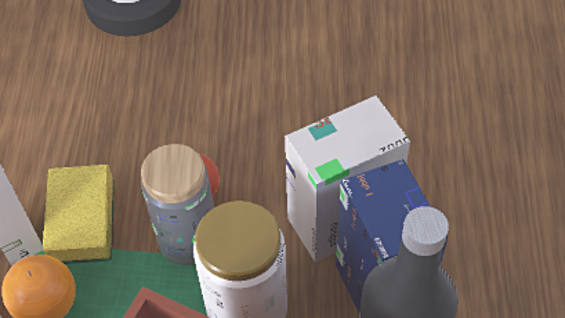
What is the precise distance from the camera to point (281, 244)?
2.665 ft

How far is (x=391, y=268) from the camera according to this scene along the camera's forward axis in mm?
687

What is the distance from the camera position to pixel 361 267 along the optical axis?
846 mm

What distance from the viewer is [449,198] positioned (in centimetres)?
99.3

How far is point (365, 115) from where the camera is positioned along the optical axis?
0.867 m

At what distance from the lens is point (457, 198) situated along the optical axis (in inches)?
39.10

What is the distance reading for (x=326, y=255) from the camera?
3.120ft
